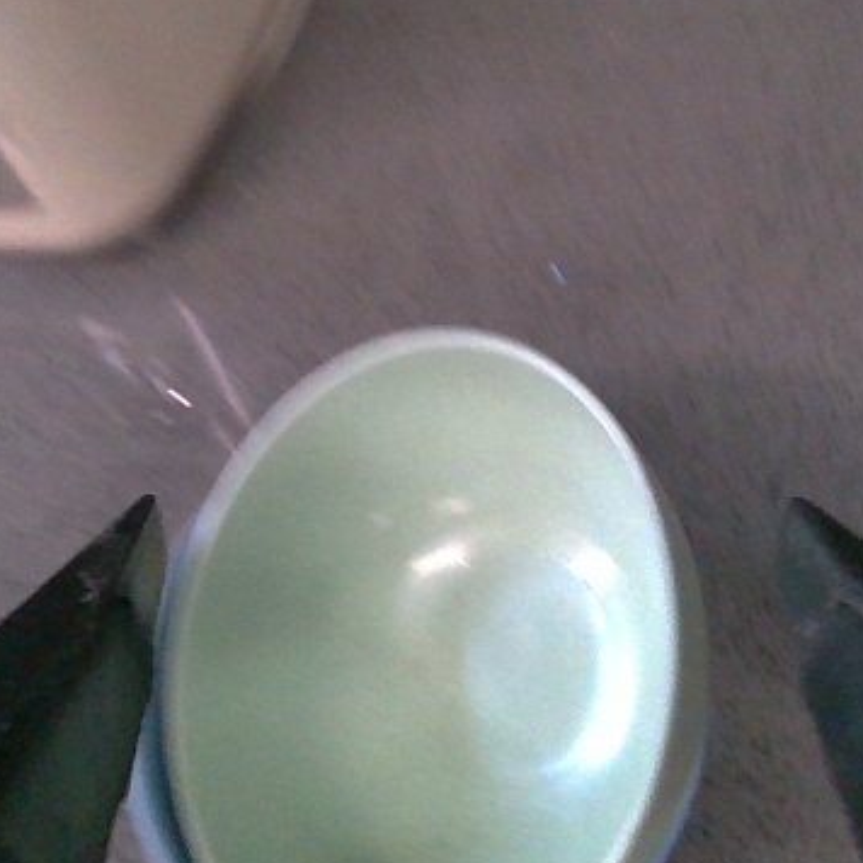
**Question:** In its own camera frame, must the tool tip rise or drop to point straight at the green bowl at 435,646?
**Answer:** down

**Question:** What is the depth gap between the gripper fingertips and the green bowl at 435,646, along the approach direction only?
**Answer:** 9.4 centimeters

